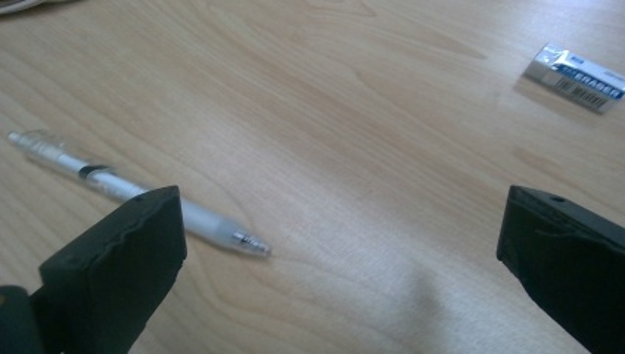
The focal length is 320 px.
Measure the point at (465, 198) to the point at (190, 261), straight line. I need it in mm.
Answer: Roughly 124 mm
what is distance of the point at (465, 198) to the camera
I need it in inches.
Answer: Roughly 5.7 in
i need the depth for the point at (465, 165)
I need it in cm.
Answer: Roughly 15.3 cm
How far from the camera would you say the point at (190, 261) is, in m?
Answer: Roughly 0.136 m
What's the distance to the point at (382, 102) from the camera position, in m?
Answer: Roughly 0.172 m
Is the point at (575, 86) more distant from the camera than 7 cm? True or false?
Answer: True
